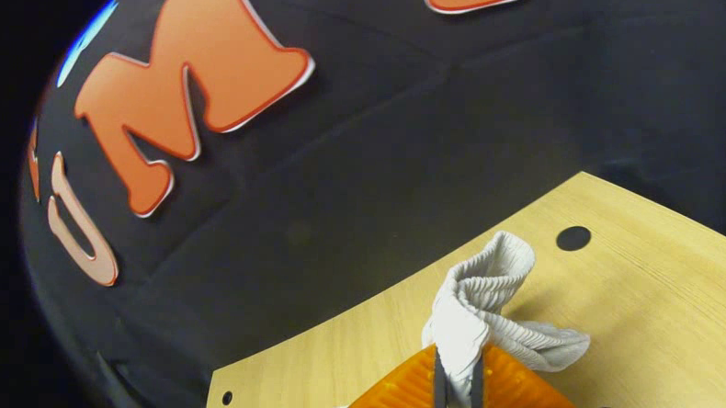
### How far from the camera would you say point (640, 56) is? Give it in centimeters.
28.3 centimeters

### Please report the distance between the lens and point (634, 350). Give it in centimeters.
16.0 centimeters

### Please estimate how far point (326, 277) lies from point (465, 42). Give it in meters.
0.456 meters

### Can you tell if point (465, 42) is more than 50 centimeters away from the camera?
no

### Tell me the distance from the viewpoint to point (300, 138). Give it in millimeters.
366 millimeters

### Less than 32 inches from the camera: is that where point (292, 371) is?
yes

